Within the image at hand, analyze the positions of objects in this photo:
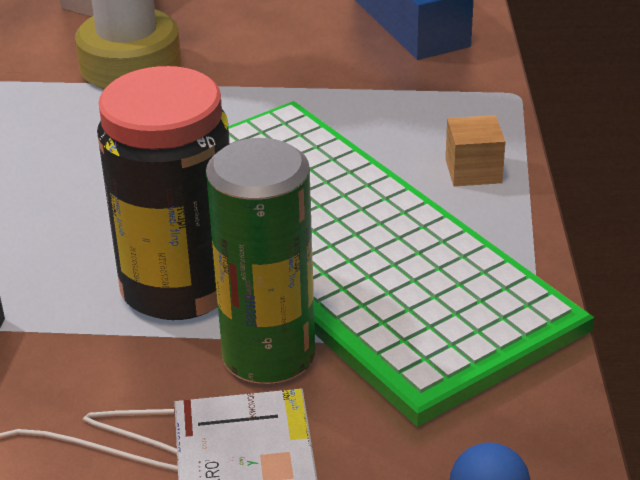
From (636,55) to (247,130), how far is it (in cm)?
207.2

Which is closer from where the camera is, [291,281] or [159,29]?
[291,281]

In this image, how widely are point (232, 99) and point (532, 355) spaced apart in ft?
1.143

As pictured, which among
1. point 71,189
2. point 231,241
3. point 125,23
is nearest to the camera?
point 231,241

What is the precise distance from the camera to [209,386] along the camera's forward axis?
0.747 m

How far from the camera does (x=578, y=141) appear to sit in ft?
8.471

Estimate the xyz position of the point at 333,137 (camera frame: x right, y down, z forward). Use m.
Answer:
(0.009, -0.070, 0.917)

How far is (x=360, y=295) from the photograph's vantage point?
0.781 meters

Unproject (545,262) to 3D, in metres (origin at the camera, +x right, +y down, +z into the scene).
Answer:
(0.140, 0.014, 0.830)

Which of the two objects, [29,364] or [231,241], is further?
[29,364]

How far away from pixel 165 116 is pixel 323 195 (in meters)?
0.173

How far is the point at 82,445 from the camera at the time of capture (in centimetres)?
71.1

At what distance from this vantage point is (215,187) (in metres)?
0.674

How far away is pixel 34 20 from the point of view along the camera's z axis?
3.608 feet

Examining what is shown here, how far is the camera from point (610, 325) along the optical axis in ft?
7.056

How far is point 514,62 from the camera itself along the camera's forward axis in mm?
1028

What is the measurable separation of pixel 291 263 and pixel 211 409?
105 mm
